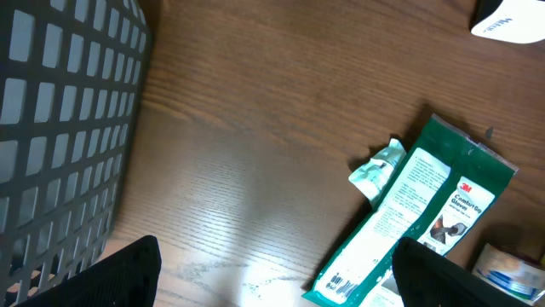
(1) The package at column 370, row 177 closer than 60 cm to the fingertips? Reply YES or NO.
Solution: YES
